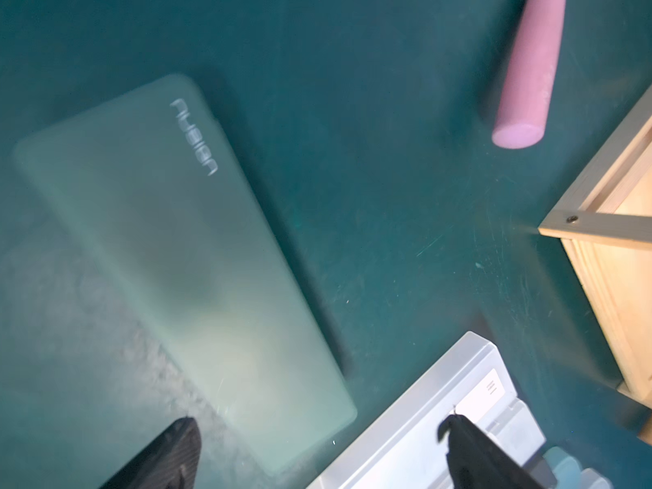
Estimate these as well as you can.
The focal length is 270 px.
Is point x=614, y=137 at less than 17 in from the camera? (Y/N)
Y
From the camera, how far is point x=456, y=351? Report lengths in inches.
9
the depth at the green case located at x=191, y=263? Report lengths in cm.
13
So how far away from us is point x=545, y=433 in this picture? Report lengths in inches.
12
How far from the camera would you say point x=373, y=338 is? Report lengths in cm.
20
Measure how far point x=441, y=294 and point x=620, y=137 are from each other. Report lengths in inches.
7
